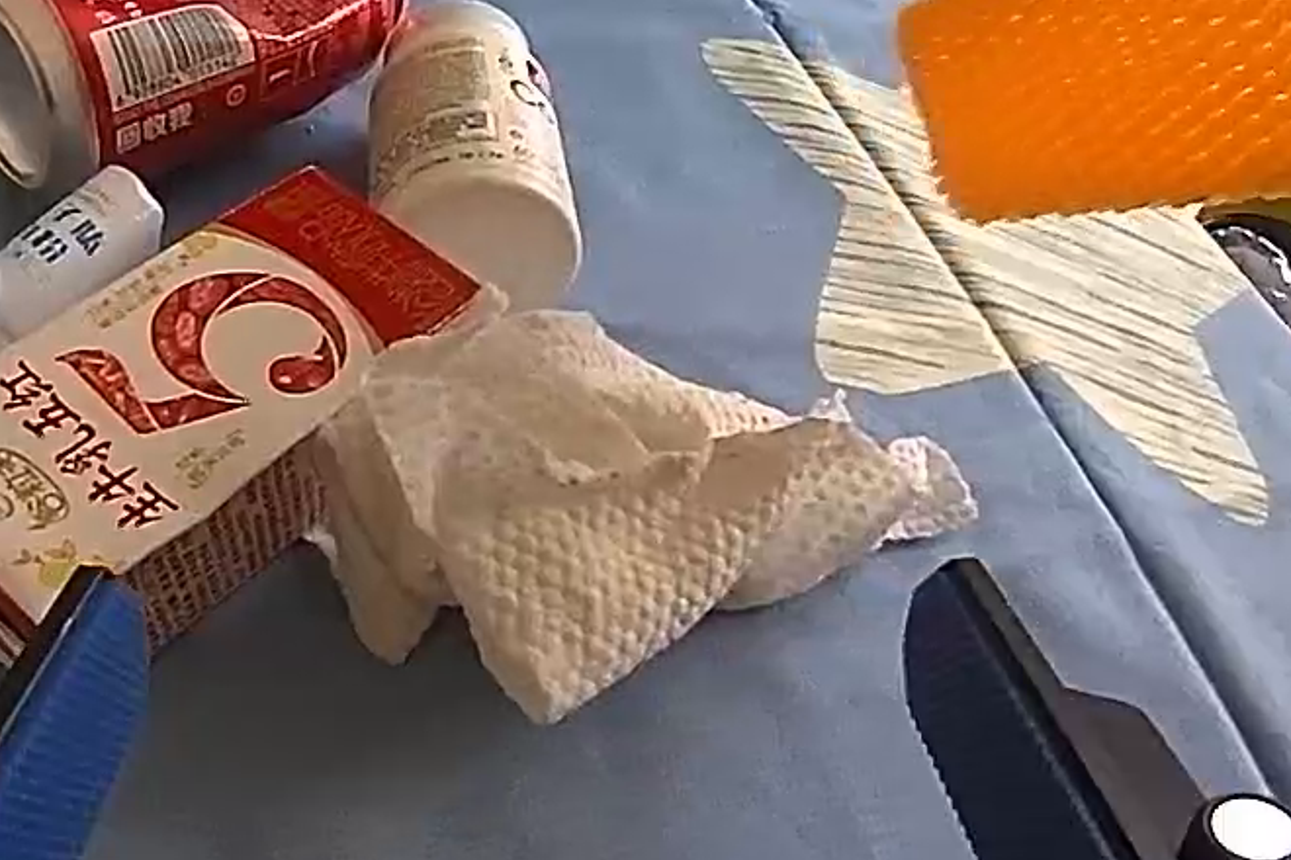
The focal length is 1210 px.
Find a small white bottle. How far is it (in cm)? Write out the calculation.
Location: (476, 151)
Opposite edges: (367, 179), (563, 140)
Size in pixels = √((563 − 367)² + (179 − 140)²) = 200 px
Real size ≈ 4.5 cm
Distance = focal length × real size ÷ size in pixels = 1210 × 4.5 ÷ 200 = 27.2 cm
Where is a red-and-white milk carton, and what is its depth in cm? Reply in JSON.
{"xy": [173, 425], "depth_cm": 20.8}
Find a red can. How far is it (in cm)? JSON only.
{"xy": [182, 24], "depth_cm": 26.8}
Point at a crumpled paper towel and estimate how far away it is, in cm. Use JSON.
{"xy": [623, 503], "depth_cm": 21.4}
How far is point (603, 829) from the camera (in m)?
0.202
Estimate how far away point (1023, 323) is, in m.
0.327
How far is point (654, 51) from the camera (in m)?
0.394
